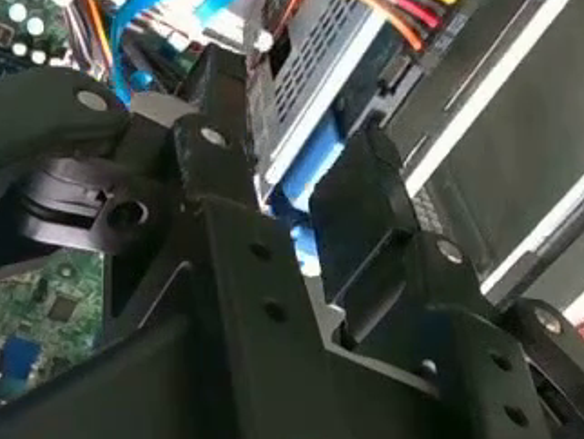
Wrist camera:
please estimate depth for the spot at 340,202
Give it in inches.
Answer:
approximately 5.8 in
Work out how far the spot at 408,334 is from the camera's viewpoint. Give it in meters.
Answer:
approximately 0.109 m
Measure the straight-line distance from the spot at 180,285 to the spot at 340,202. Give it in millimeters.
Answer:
approximately 62 mm
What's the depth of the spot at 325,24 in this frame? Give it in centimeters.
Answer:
approximately 24.1 cm
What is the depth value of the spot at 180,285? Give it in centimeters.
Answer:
approximately 9.2 cm
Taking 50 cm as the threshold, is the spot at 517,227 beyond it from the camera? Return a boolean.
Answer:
false
